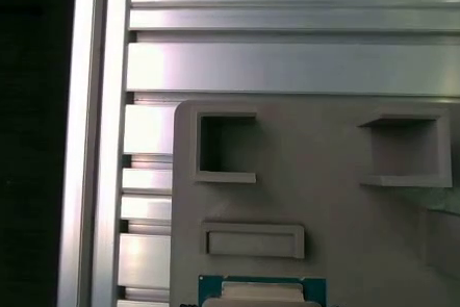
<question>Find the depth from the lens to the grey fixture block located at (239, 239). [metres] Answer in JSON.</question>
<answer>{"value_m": 0.23}</answer>
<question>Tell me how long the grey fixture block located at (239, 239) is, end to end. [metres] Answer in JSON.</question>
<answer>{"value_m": 0.06}</answer>
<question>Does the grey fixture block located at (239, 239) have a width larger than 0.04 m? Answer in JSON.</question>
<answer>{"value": false}</answer>
